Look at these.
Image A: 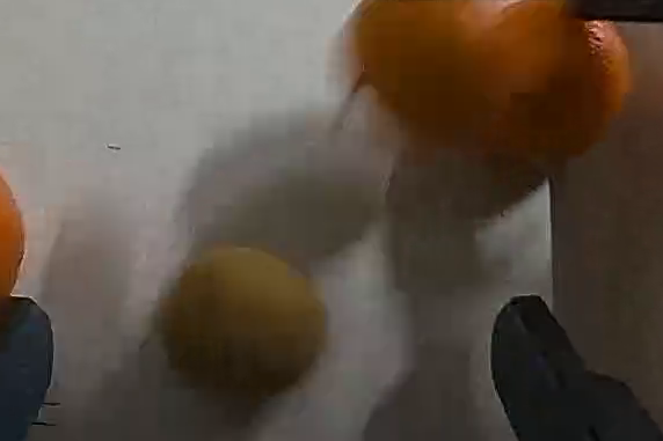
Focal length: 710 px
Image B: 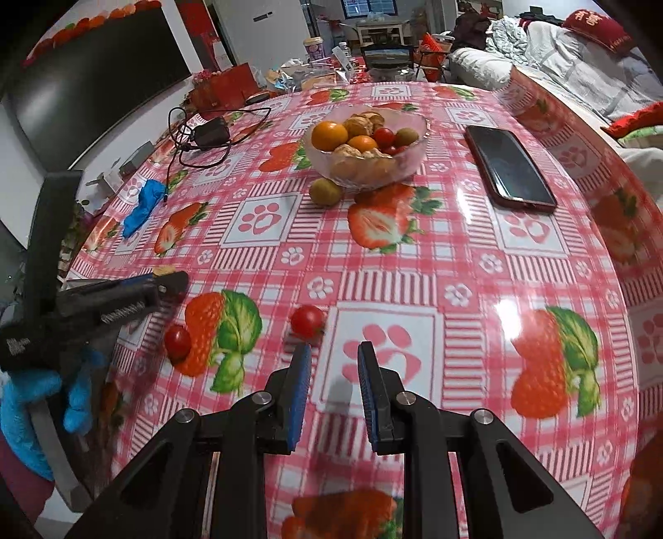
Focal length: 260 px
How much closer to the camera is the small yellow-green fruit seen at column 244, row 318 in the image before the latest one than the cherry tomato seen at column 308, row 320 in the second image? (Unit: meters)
0.037 metres
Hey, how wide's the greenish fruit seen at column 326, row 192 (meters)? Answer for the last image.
0.031 metres
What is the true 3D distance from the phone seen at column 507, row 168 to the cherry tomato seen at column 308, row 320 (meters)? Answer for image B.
0.249 metres
